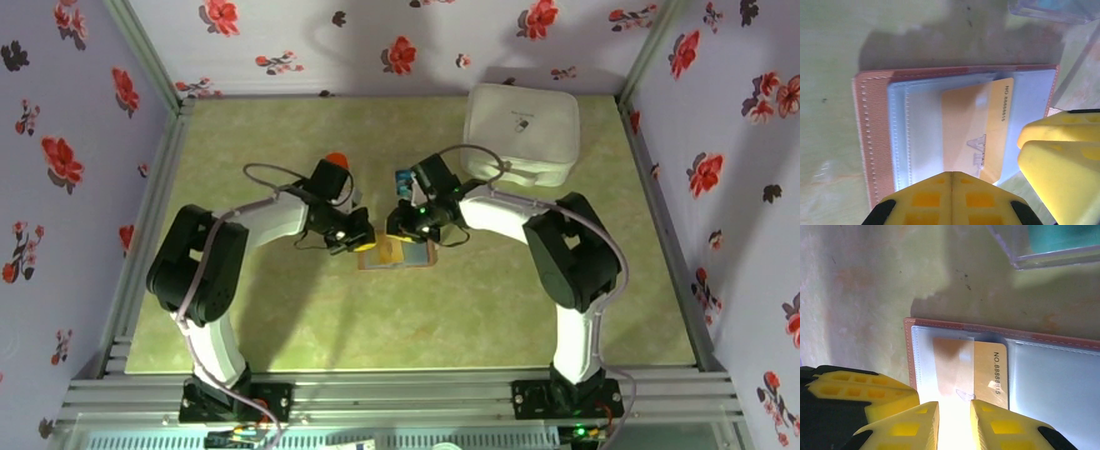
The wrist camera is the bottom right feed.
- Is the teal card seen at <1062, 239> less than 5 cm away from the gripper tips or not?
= No
